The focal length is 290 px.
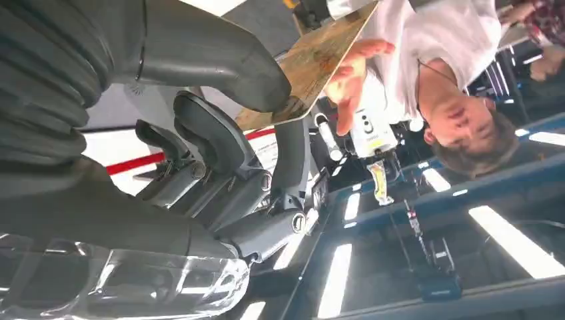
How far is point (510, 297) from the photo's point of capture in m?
1.969

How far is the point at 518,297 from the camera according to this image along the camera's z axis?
1.953 metres

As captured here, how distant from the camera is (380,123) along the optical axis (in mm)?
1912

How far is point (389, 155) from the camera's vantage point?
207.1cm

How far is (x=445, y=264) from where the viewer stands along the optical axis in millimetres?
2012
